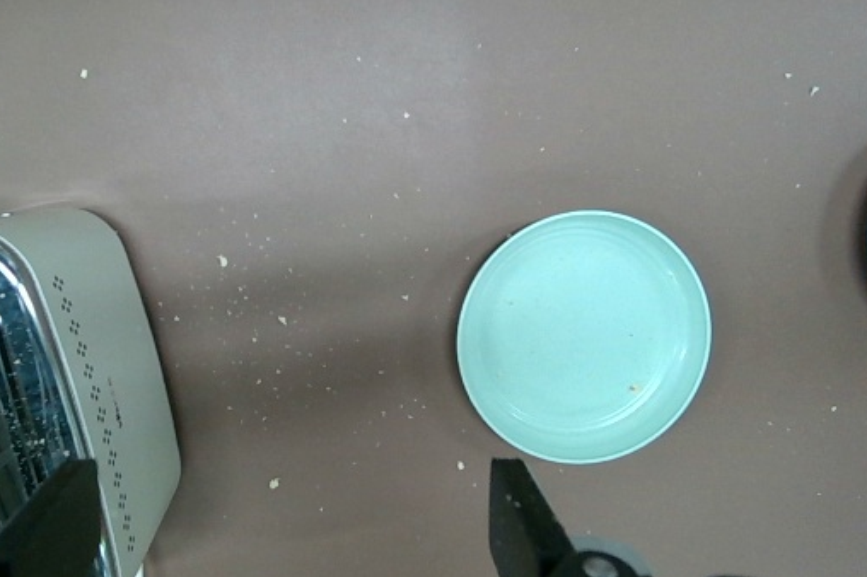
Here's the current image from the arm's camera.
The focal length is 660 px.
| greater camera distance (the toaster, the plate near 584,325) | the plate |
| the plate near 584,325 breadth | 0.200 m |
